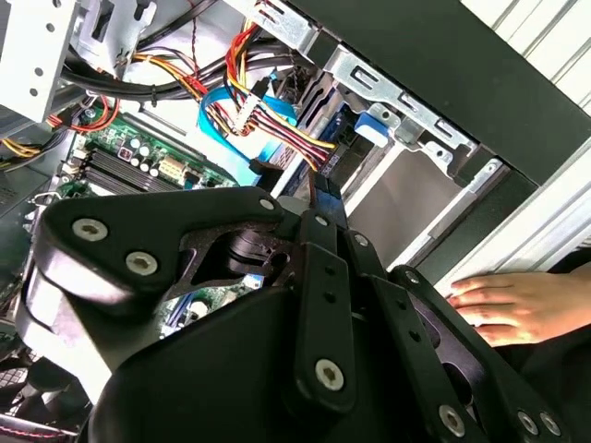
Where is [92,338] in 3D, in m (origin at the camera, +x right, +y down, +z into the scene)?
(-0.036, 0.021, 0.065)

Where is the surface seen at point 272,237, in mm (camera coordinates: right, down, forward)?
(-7, 5, 113)

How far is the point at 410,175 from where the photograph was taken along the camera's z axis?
286mm

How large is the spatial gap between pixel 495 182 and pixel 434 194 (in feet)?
0.155

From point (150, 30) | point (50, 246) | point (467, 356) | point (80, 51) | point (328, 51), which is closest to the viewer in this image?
point (50, 246)

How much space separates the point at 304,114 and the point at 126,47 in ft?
0.433

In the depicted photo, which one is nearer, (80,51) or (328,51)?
(328,51)

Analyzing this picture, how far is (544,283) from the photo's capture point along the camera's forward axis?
1.408 feet

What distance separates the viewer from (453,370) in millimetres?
104

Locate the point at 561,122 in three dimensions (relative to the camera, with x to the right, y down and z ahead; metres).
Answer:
(0.123, -0.045, 0.165)

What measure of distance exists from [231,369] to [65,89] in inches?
11.05

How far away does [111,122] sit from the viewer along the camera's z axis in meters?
0.320

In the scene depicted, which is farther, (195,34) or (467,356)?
(195,34)

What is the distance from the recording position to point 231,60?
0.580ft

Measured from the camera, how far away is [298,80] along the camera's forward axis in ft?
0.937

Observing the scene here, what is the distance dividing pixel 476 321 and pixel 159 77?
0.423 m

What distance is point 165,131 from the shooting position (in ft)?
1.099

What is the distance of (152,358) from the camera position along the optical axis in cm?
6.0

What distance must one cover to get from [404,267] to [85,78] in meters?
0.219

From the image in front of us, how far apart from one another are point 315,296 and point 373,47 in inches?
4.45

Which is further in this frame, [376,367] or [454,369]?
[454,369]

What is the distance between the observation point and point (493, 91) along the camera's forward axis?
0.158 m

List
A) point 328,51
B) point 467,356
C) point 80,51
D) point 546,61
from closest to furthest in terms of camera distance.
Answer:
point 467,356 → point 328,51 → point 80,51 → point 546,61
